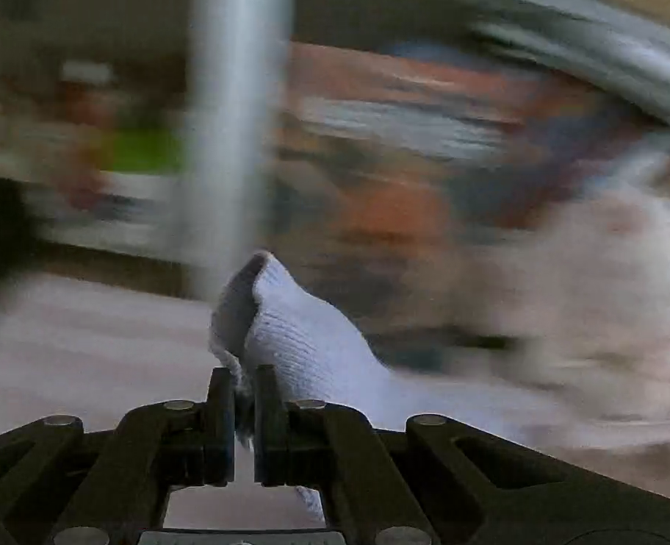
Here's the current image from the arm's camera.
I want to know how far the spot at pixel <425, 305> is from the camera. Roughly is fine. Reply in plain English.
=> About 414 mm from the camera.
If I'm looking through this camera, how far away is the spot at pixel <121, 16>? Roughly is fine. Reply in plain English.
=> 594 mm from the camera.
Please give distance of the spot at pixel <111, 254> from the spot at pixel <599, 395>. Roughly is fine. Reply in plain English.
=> It comes to 457 mm.
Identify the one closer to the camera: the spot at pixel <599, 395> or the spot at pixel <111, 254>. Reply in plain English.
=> The spot at pixel <599, 395> is the nearer one.
